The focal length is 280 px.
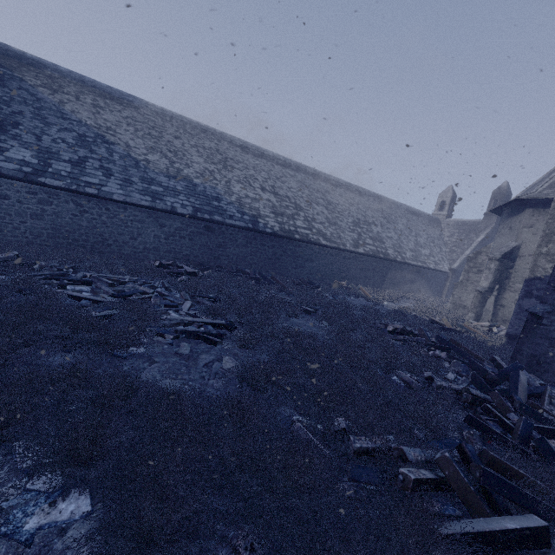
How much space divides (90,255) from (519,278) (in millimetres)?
20543

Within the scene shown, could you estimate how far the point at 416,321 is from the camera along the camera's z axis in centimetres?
1234

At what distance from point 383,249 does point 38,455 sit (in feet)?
73.4

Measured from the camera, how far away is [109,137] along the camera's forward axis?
13.8m

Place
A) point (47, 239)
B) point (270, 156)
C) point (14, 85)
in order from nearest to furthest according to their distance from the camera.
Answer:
point (47, 239) < point (14, 85) < point (270, 156)

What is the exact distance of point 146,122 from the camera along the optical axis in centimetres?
1596

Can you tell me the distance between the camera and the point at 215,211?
14625mm

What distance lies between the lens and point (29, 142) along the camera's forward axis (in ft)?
37.2

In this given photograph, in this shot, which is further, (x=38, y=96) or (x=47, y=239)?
(x=38, y=96)

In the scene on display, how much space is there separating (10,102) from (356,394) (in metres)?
17.6

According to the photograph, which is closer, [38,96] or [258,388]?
[258,388]

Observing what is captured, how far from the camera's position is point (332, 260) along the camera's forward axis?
1895cm

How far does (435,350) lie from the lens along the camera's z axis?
8.42m

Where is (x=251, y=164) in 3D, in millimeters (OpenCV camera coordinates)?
(-1795, -7940, 19469)

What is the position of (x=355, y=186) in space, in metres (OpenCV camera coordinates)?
(7.55, -8.80, 26.69)

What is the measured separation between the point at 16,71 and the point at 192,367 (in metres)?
17.6

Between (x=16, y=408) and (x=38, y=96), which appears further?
(x=38, y=96)

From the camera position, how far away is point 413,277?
78.2ft

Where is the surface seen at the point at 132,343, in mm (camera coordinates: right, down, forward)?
(-2695, 1231, 5148)

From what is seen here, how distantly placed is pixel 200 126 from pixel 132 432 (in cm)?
2013

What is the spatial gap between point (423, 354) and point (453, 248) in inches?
997

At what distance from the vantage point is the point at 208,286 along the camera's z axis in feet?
35.1

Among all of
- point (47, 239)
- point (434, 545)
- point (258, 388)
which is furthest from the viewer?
point (47, 239)
